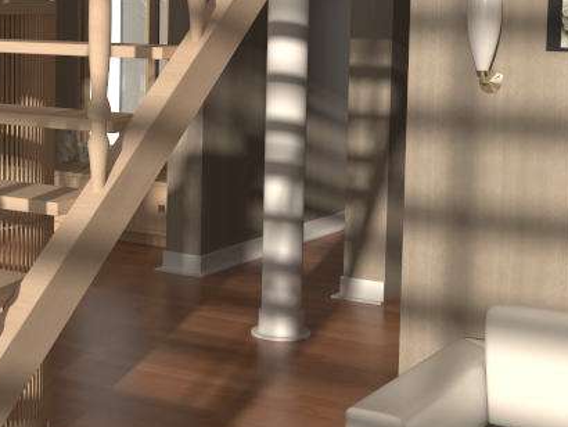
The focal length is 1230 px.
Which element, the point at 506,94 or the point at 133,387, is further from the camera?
the point at 133,387

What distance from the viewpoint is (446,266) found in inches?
171

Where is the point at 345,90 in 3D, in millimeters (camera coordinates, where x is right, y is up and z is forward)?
(455, 912, 9146)

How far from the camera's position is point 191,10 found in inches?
121

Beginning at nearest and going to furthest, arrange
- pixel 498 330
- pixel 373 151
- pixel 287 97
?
pixel 498 330
pixel 287 97
pixel 373 151

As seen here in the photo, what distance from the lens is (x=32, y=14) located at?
4145 millimetres

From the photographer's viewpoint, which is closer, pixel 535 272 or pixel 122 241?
pixel 535 272

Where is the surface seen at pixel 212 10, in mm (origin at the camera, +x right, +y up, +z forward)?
(-185, 530, 3176)

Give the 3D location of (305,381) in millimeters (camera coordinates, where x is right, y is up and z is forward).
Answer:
(89, -732, 5490)

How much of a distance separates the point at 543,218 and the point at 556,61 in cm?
52

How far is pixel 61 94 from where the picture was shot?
9163 mm

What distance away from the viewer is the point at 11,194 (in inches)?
111

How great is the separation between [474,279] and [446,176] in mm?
362

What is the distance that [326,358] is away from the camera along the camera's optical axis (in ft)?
19.2

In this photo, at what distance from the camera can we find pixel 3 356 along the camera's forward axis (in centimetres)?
251

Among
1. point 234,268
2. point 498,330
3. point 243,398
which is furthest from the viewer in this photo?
point 234,268

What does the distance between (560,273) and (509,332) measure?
46cm

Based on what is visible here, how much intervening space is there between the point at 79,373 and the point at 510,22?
99.2 inches

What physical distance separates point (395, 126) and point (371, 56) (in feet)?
1.37

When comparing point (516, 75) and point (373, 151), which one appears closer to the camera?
point (516, 75)

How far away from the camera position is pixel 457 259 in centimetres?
433

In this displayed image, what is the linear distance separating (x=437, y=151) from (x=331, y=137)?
15.5 ft

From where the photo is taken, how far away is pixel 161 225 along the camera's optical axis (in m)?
8.22
